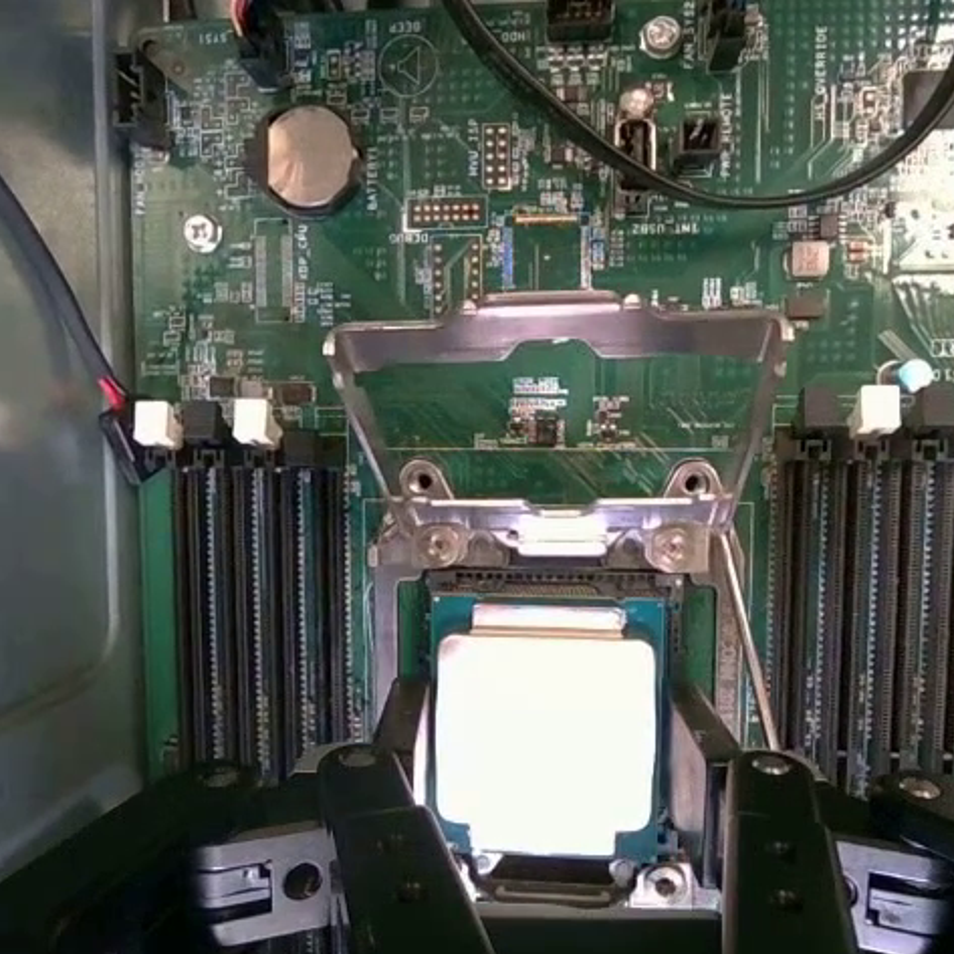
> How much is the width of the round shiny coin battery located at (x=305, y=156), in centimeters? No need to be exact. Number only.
2
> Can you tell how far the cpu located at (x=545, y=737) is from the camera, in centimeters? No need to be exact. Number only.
14
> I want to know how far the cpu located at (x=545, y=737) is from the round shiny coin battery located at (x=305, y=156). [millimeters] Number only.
123
